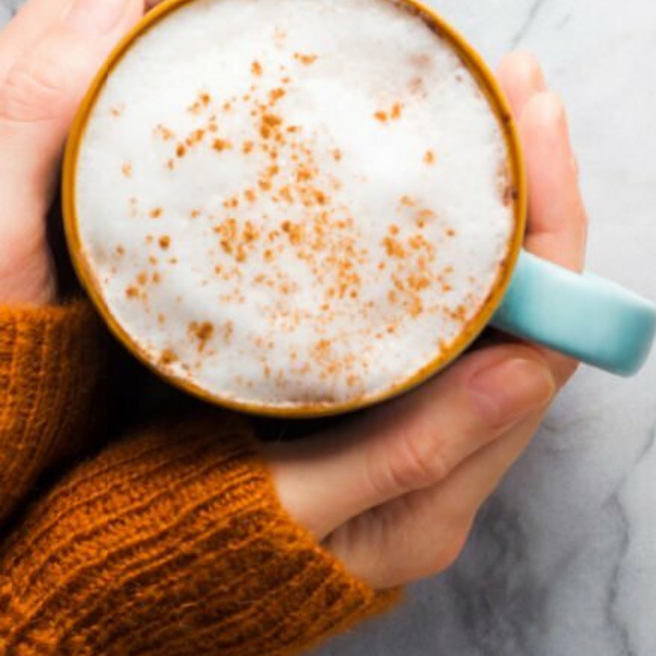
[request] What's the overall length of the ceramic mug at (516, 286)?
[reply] 124 mm
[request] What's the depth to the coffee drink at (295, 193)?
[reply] 470 mm
